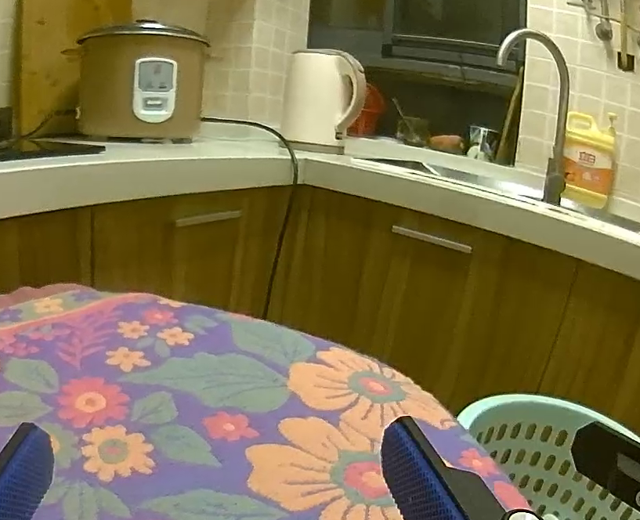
**Question:** What depth would a depth sensor at the camera report for the floral cloth located at (141, 487)?
**Answer:** 20.2 cm

**Question:** What depth would a depth sensor at the camera report for the surface at (424, 245)?
**Answer:** 80.8 cm

**Question:** What depth would a depth sensor at the camera report for the surface at (488, 323)?
**Answer:** 77.2 cm

**Question:** What depth would a depth sensor at the camera report for the surface at (121, 223)?
**Answer:** 57.0 cm

**Question:** What depth would a depth sensor at the camera report for the surface at (453, 52)?
**Answer:** 129.9 cm

